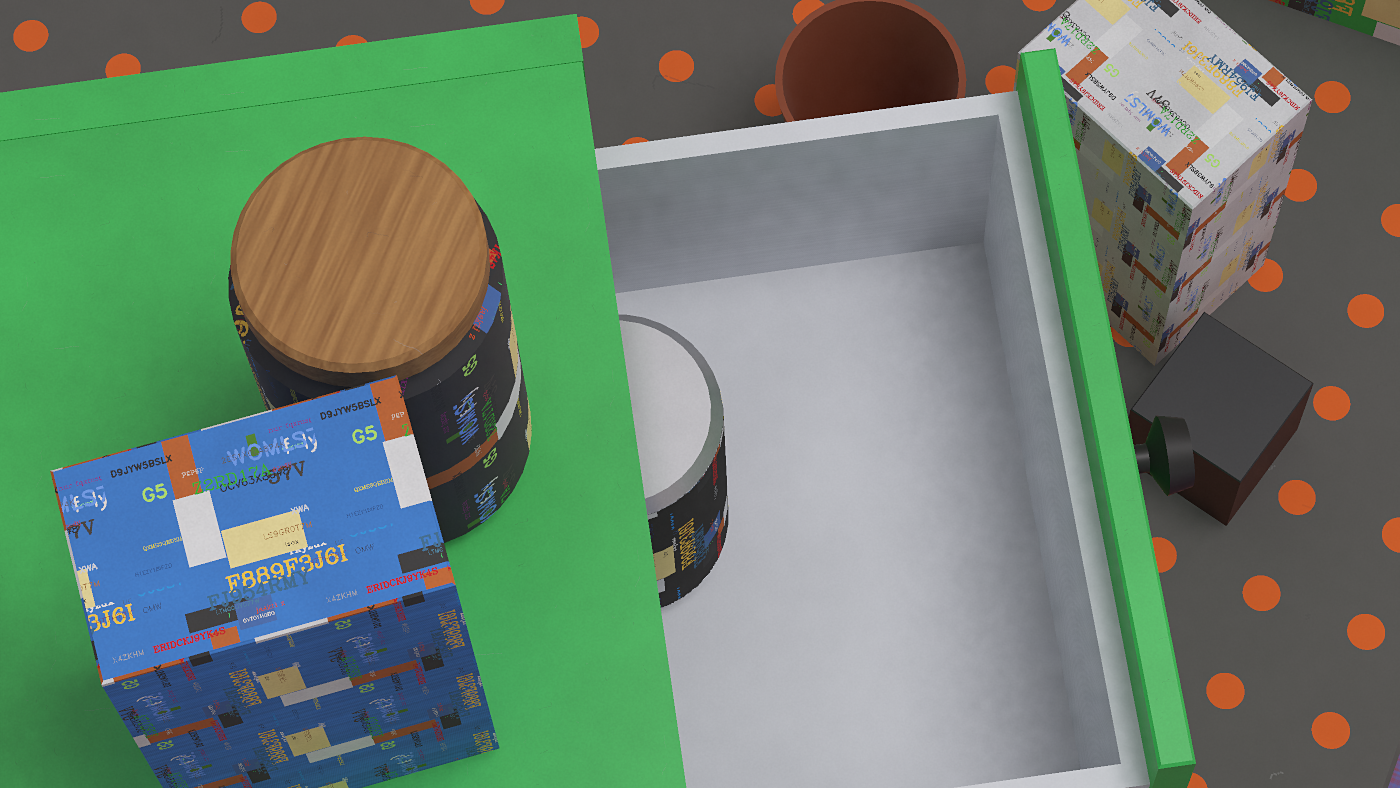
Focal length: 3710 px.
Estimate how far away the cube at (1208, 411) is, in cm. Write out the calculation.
Real span ≈ 6.0 cm
Edges: (1157, 374), (1274, 460)
Span in pixels = √((1274 − 1157)² + (460 − 374)²) = 145 px
Depth = focal length × real span / span in pixels = 3710 × 6.0 / 145 = 153.5 cm
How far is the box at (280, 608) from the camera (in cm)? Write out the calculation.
Real span ≈ 9.8 cm
Edges: (95, 659), (448, 562)
Span in pixels = √((448 − 95)² + (659 − 562)²) = 366 px
Depth = focal length × real span / span in pixels = 3710 × 9.8 / 366 = 99.3 cm
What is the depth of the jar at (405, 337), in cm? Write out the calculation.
Real span ≈ 7.7 cm
Edges: (251, 368), (512, 316)
Span in pixels = √((512 − 251)² + (368 − 316)²) = 266 px
Depth = focal length × real span / span in pixels = 3710 × 7.7 / 266 = 107.4 cm
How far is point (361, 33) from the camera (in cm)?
161.7
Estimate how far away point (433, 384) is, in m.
1.06
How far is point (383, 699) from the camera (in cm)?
107.4
